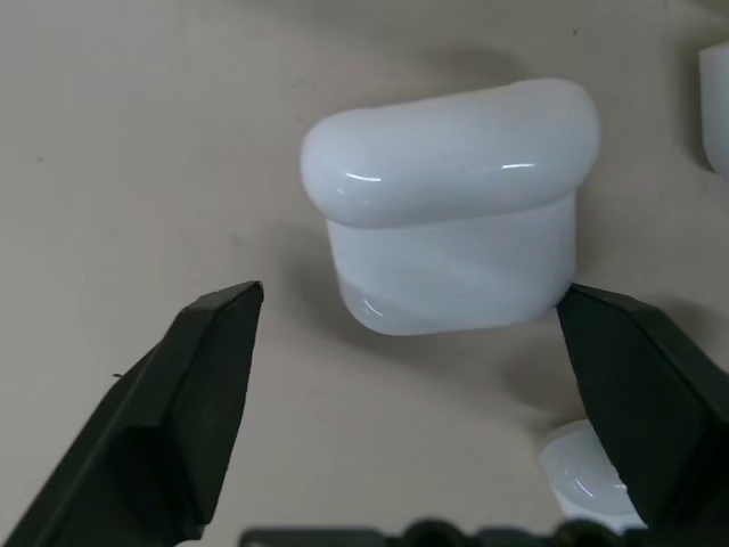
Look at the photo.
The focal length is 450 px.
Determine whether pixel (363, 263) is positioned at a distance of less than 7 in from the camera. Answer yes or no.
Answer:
yes
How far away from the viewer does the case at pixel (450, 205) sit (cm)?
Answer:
7.4 cm
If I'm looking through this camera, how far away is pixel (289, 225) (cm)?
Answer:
10.4 cm
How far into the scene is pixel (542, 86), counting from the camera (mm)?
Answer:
70 mm
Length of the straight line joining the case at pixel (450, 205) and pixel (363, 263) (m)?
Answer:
0.021 m
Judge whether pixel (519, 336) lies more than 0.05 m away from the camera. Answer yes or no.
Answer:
yes
